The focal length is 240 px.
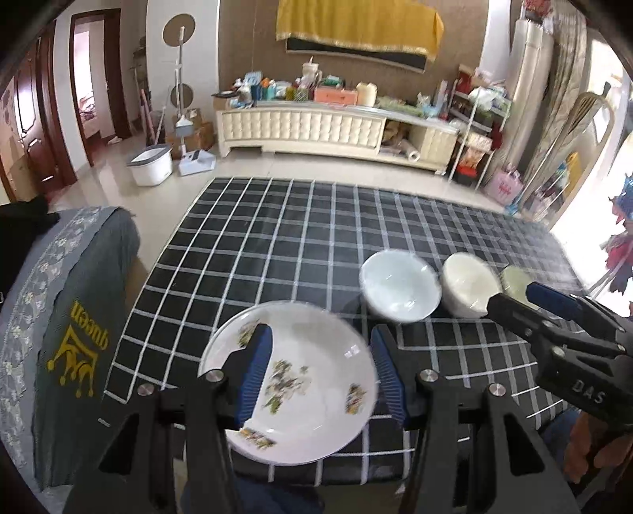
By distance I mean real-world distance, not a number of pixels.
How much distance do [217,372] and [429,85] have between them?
214.5 centimetres

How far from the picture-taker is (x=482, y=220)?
0.542m

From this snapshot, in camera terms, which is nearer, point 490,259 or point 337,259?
point 337,259

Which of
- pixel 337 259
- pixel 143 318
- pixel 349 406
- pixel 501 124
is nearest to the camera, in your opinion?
pixel 349 406

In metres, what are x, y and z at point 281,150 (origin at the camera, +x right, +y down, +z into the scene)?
(-0.274, -0.802, 1.557)

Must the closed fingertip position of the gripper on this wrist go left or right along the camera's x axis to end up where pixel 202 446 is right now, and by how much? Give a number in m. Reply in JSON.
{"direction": "left", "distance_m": 0.031}

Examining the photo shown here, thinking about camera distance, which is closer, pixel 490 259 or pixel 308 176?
pixel 490 259

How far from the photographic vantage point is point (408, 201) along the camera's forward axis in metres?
0.547

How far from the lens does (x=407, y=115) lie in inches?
53.14

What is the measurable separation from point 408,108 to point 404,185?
1.852 ft

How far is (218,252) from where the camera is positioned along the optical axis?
388mm

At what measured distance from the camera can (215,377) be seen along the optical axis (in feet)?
0.243

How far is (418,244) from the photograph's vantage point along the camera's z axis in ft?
1.458

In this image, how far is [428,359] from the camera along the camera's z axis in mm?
292

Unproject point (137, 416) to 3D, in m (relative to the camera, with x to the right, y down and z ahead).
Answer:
(-0.060, 0.049, 0.050)

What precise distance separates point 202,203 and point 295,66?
1.584 m

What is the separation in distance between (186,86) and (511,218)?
7.491 feet

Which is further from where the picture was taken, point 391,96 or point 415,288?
point 391,96

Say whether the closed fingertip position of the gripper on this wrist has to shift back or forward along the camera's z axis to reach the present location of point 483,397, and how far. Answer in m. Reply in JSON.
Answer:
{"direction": "back", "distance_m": 0.068}

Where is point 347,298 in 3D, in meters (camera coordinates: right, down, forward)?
(0.041, 0.049, 0.352)

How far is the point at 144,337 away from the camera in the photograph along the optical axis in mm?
270

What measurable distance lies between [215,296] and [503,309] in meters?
0.343

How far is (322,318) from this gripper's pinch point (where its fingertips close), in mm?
148

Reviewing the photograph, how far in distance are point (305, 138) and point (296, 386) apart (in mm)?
1608

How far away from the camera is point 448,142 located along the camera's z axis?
146.1 centimetres

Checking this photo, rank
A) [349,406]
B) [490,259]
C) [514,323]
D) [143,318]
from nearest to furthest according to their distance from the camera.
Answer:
[514,323] < [349,406] < [143,318] < [490,259]

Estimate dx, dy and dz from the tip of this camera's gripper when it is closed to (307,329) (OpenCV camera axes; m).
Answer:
(-0.014, 0.041, 0.146)
